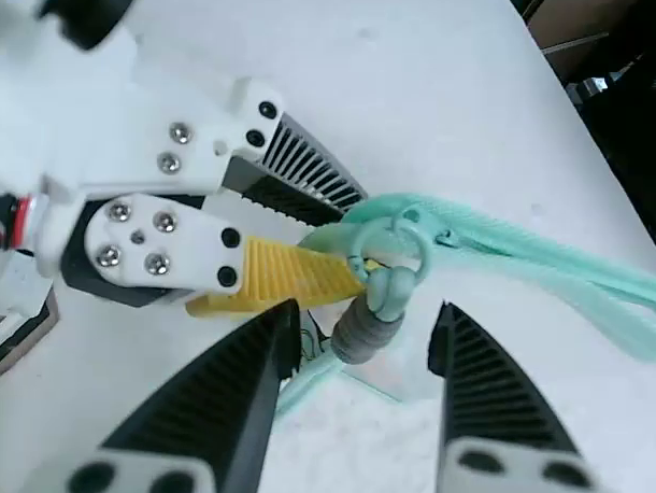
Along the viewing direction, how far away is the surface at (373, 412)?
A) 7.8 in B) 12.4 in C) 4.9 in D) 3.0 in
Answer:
B
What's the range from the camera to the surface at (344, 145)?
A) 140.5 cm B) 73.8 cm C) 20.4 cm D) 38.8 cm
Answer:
D
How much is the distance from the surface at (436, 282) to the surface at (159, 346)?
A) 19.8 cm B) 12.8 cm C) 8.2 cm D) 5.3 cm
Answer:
A
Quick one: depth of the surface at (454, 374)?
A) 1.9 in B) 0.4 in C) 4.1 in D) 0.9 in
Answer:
C
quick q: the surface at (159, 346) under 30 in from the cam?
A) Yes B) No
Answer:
A
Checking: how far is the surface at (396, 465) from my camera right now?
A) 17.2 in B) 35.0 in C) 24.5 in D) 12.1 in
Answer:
D
